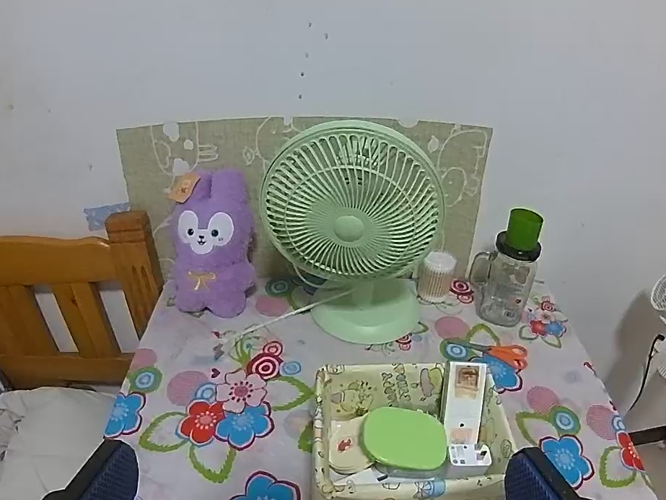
Suppose the purple plush rabbit is centered in the frame; which way should the camera turn to center the green desk fan instead, left or right?
Right.

If this camera image were flipped horizontally once, which side of the green desk fan would the purple plush rabbit be on: left or right?
Right.

